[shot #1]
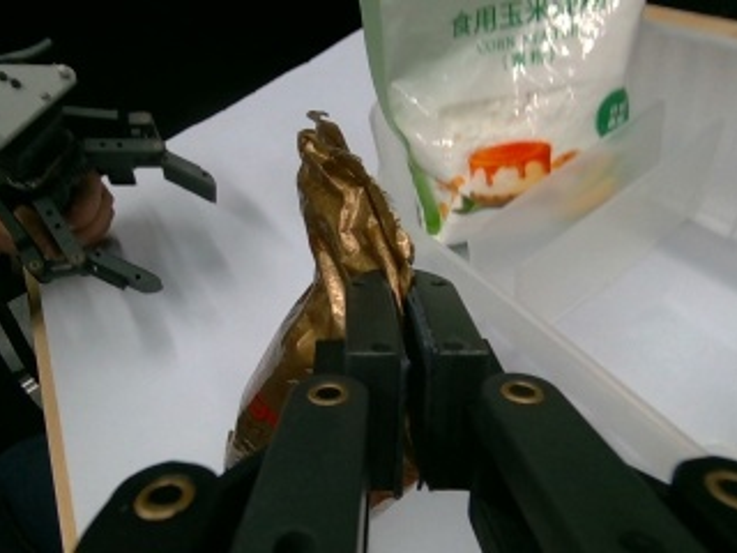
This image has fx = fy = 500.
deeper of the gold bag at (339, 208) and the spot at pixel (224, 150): The spot at pixel (224, 150)
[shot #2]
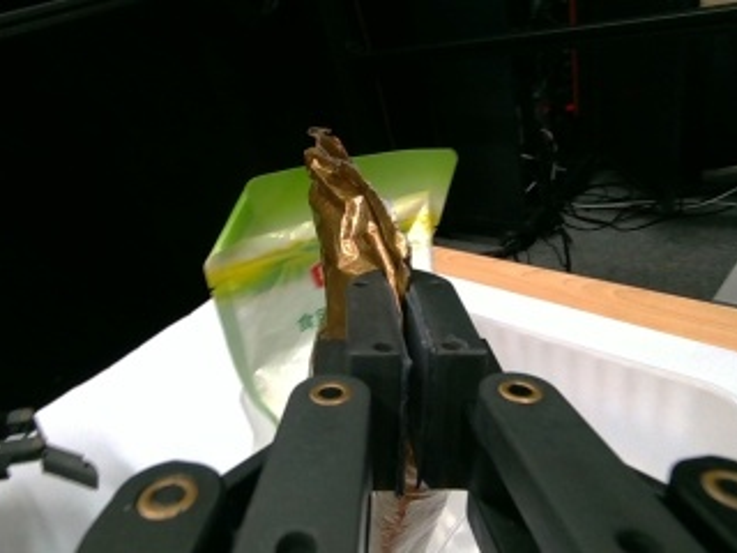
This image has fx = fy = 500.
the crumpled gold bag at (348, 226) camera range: 12.6 cm
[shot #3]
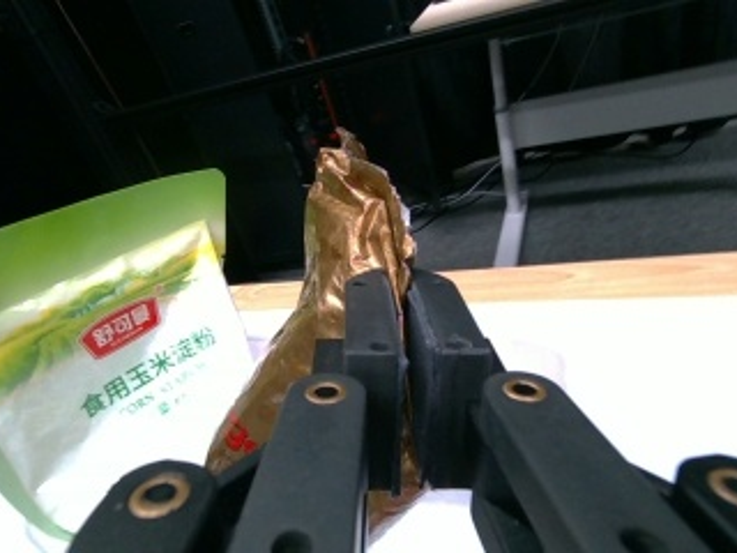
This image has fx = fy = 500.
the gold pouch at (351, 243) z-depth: 12.2 cm
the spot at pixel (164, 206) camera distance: 25.6 cm
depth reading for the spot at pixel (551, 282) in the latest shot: 42.8 cm
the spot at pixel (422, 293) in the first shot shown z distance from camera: 9.9 cm
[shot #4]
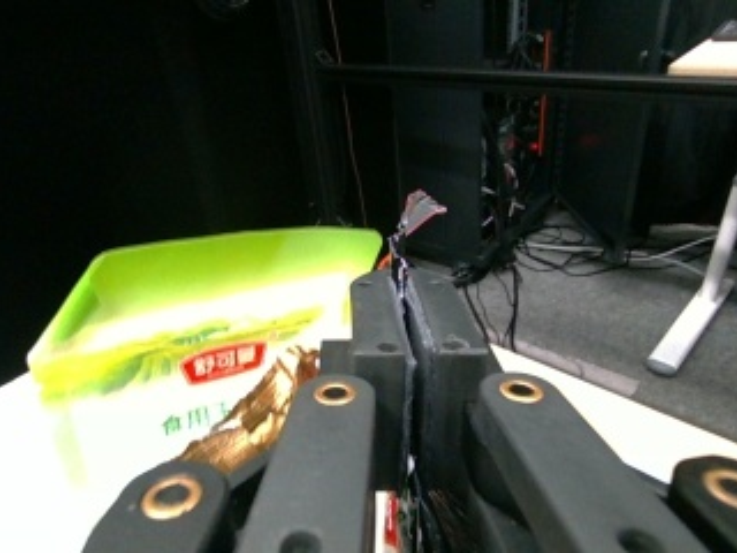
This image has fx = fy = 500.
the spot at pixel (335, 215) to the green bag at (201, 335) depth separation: 129.8 cm
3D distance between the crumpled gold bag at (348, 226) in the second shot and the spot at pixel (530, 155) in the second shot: 175.6 cm
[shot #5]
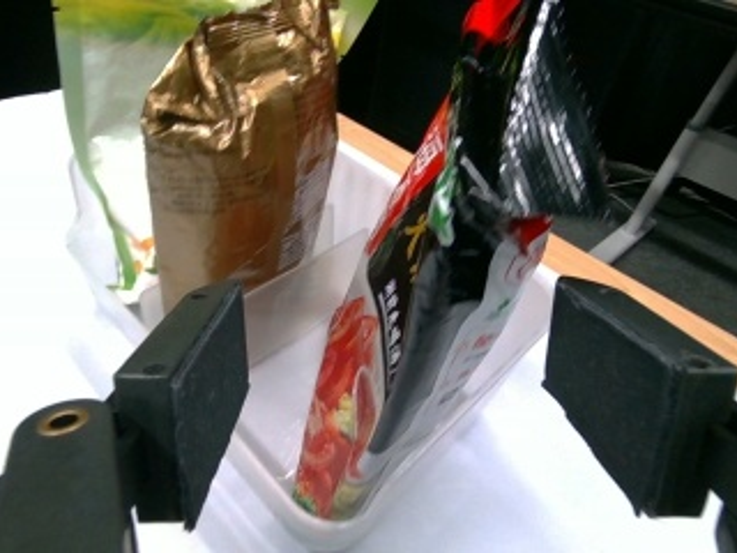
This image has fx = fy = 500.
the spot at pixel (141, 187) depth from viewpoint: 26.1 cm
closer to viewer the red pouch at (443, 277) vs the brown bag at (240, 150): The red pouch
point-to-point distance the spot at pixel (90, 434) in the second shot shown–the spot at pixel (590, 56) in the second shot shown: 196.3 cm
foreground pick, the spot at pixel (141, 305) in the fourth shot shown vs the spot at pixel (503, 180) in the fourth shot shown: The spot at pixel (141, 305) in the fourth shot shown
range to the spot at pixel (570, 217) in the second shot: 184.9 cm
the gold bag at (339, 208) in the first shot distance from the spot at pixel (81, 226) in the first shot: 27.7 cm
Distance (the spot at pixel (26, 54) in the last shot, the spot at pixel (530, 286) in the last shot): 101.8 cm
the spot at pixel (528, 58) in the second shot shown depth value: 165.8 cm
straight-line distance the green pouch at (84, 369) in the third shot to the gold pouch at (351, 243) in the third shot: 17.8 cm
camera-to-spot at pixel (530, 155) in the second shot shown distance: 173.9 cm
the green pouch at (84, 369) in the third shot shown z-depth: 23.2 cm
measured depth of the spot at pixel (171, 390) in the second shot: 46.3 cm
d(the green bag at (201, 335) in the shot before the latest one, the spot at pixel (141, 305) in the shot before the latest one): 3.1 cm
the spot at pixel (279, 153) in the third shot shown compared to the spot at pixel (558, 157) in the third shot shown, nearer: The spot at pixel (279, 153) in the third shot shown
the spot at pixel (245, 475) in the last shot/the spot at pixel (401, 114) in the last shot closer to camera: The spot at pixel (245, 475) in the last shot
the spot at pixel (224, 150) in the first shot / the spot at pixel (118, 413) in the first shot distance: 25.3 cm
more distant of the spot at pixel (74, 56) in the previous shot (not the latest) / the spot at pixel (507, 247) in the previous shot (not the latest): The spot at pixel (507, 247) in the previous shot (not the latest)
